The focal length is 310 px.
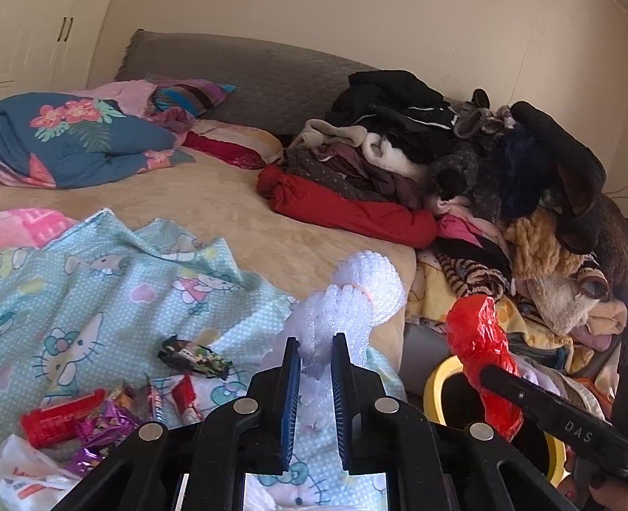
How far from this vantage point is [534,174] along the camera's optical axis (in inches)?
28.82

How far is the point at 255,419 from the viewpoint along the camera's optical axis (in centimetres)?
7.0

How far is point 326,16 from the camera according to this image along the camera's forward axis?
1365mm

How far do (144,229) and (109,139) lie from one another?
1.250 ft

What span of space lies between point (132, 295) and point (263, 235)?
1.176ft

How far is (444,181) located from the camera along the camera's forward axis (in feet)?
2.759

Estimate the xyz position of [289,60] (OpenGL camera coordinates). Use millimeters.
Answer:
(-123, 1016, -1356)

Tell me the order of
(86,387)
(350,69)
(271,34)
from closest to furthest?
(86,387), (350,69), (271,34)

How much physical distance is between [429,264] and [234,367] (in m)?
0.762

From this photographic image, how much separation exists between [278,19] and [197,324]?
184.9cm

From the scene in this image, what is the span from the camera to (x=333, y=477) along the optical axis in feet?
0.751

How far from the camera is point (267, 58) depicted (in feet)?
4.495

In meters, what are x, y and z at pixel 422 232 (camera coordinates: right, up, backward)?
(0.327, 0.072, -0.885)

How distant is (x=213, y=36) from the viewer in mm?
1458

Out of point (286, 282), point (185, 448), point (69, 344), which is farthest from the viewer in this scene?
point (286, 282)

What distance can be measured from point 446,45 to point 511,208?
1.142 metres

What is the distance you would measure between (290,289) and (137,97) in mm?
1135

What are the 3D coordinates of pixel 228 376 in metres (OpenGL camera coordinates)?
(-0.088, -0.123, -0.289)

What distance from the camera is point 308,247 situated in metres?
0.686

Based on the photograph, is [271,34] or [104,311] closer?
[104,311]

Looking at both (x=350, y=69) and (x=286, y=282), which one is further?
(x=350, y=69)

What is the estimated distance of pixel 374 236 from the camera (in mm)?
847

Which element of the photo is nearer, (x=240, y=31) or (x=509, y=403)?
(x=509, y=403)
